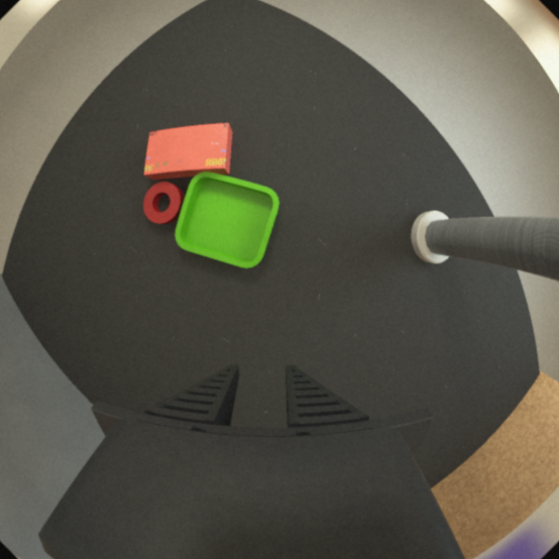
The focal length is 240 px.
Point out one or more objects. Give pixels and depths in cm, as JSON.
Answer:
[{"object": "box", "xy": [189, 151], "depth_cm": 29.0}, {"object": "tray", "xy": [227, 219], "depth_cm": 34.0}]

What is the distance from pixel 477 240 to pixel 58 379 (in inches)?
32.87

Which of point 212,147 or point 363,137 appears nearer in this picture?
point 212,147

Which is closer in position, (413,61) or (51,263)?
(51,263)

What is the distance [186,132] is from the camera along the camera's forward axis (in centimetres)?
28.5

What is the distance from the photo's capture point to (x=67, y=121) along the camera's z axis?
86.2 cm

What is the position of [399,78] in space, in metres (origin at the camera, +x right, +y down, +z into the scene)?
(0.690, -1.164, 0.898)

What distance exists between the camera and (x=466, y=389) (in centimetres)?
41.9

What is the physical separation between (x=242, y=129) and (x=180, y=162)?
0.112 meters

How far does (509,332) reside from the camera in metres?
0.399

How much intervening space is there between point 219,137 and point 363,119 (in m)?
0.239

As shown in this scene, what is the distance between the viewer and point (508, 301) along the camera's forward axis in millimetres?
384

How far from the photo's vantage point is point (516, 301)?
385 mm

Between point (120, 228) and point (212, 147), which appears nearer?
point (212, 147)

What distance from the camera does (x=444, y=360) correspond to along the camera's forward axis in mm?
398

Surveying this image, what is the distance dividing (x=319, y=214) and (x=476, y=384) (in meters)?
0.584

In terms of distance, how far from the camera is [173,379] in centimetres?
38.6

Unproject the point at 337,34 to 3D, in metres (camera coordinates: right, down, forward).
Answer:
(0.344, -1.453, 0.841)
